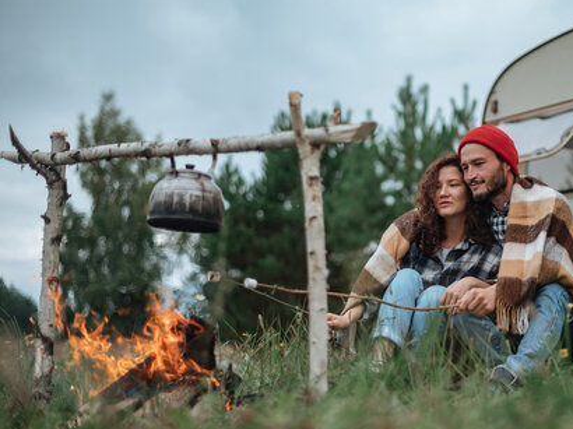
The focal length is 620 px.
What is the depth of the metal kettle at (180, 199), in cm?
228.9
